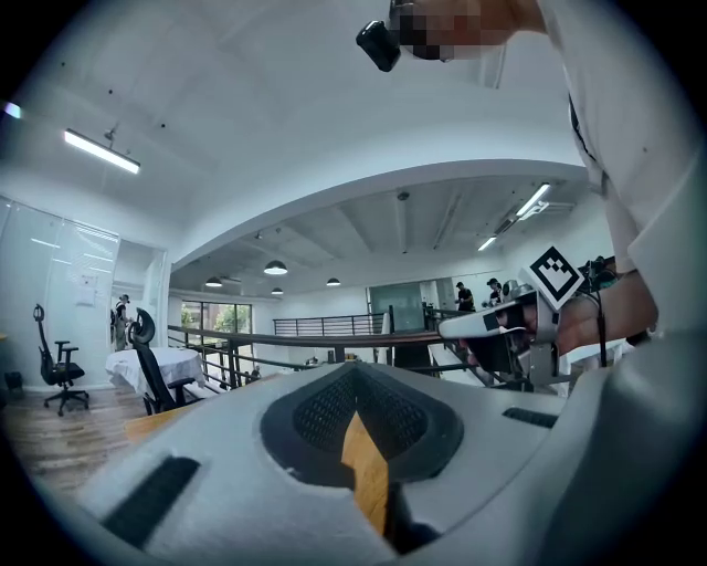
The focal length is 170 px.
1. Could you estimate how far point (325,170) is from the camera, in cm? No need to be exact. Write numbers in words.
One hundred thirty-two centimetres
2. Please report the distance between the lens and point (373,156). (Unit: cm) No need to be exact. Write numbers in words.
One hundred nineteen centimetres
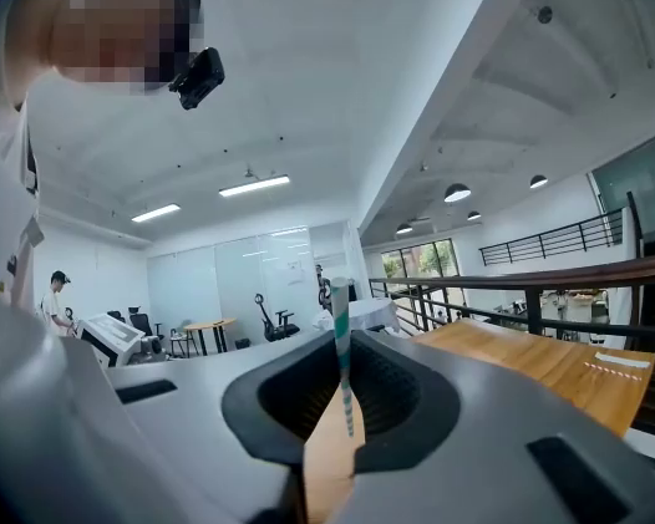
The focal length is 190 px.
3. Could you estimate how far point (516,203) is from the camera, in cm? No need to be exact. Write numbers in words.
Four hundred twenty-eight centimetres
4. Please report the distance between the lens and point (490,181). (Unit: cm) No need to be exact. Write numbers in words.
Four hundred ninety-six centimetres
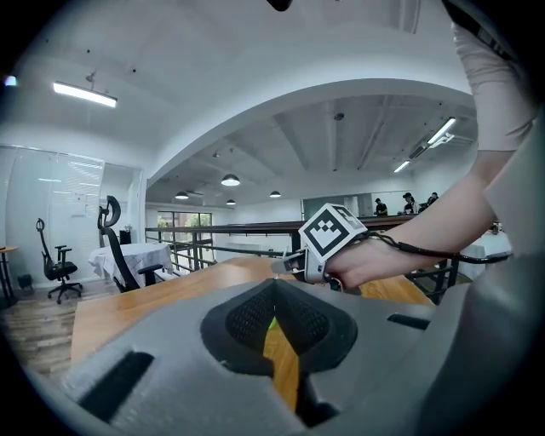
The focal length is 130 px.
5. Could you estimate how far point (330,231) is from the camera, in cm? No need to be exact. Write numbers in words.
Sixteen centimetres
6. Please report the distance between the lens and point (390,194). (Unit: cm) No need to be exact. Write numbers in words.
Five hundred two centimetres
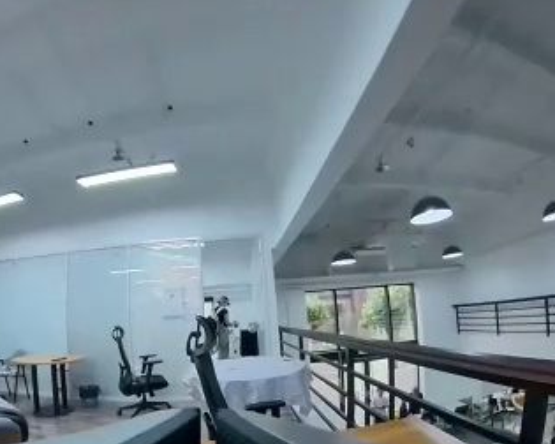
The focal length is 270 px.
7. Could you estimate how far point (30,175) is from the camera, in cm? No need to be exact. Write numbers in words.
Three hundred seventeen centimetres
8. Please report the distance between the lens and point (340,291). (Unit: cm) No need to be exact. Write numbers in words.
Six hundred sixty-one centimetres
